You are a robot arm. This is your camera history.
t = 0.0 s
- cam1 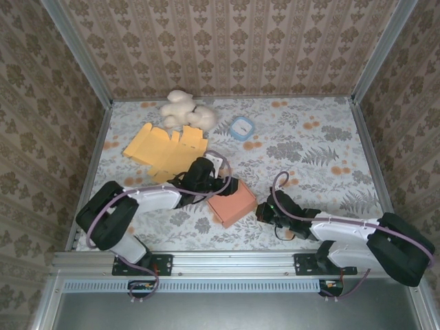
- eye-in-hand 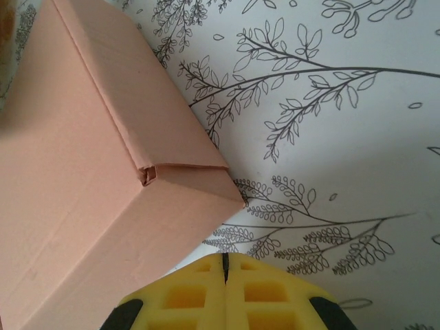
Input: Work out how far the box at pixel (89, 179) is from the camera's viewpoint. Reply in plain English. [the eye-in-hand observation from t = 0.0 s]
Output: The camera sees the box at pixel (89, 179) at a depth of 8.6 centimetres.
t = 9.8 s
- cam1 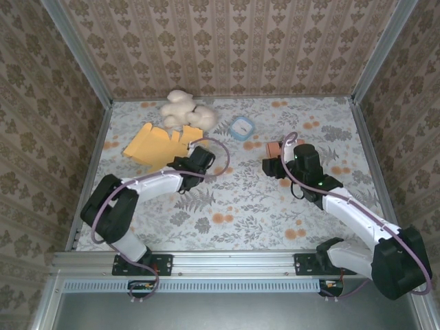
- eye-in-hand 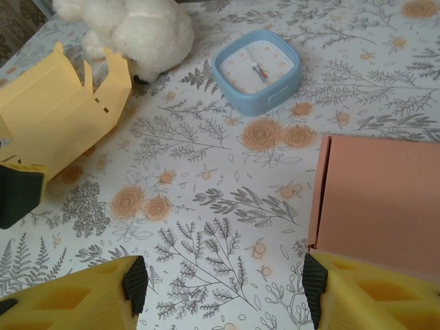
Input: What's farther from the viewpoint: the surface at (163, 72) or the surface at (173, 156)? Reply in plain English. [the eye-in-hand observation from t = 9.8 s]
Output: Of the pair the surface at (163, 72) and the surface at (173, 156), the one farther out is the surface at (163, 72).
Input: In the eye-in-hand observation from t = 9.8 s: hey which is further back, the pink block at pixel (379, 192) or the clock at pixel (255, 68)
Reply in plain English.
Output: Out of the pink block at pixel (379, 192) and the clock at pixel (255, 68), the one further from the camera is the clock.
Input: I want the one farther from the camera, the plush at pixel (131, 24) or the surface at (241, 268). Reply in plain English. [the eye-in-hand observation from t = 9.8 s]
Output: Of the plush at pixel (131, 24) and the surface at (241, 268), the camera is farther from the plush at pixel (131, 24).
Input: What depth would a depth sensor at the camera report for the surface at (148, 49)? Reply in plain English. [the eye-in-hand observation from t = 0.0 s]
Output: The distance from the camera to the surface at (148, 49) is 13.3 centimetres.
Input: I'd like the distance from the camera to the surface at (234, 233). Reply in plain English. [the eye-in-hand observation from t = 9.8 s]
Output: Looking through the camera, the surface at (234, 233) is about 25.7 centimetres away.
